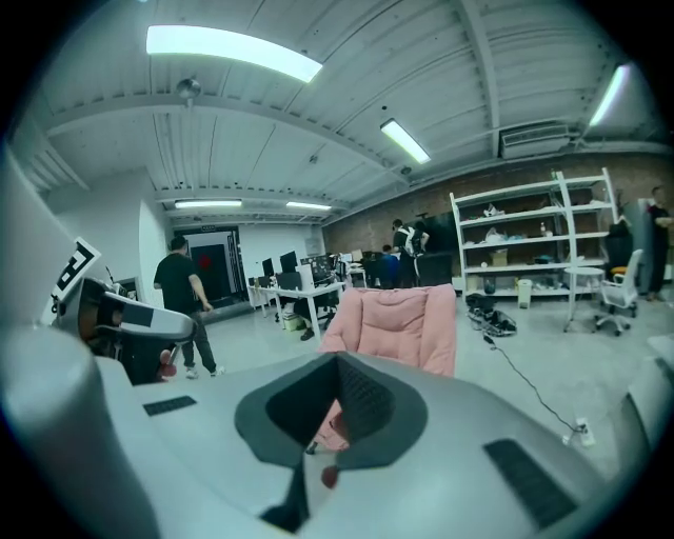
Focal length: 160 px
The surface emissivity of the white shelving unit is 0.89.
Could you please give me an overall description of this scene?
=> This is a wide fisheye view of a large indoor workspace with a white beamed ceiling, bright light panels and a brick wall at the back. A pink padded chair stands just beyond the gripper, with desks and monitors, white shelving and several people further away. Some cables lie on the pale floor to the right.
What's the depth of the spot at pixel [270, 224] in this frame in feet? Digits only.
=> 15.0
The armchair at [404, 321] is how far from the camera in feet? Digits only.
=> 2.4
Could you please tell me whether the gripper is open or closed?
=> The gripper appears to be open, with a gap visible between its fingers.
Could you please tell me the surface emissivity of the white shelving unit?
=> It is 0.89.
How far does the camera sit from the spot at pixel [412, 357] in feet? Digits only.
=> 2.1
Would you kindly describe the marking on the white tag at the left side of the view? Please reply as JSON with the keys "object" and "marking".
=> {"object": "white tag", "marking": "black and white square fiducial-style pattern"}
